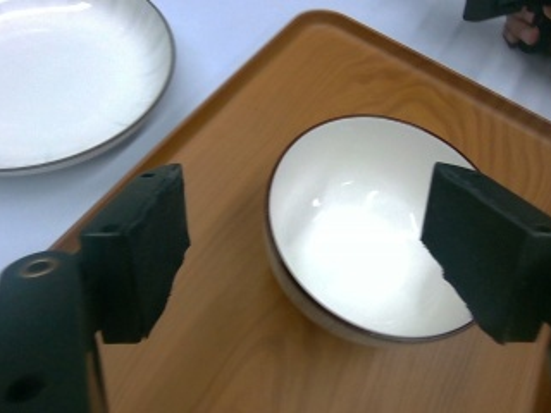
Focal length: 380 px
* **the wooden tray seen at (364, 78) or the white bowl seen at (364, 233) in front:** The white bowl
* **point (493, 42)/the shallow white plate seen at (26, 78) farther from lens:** Point (493, 42)
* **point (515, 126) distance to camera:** 30.4 centimeters
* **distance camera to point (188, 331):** 19.6 centimeters
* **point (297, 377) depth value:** 19.2 centimeters
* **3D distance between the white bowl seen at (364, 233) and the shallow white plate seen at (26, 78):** 25.0 centimeters
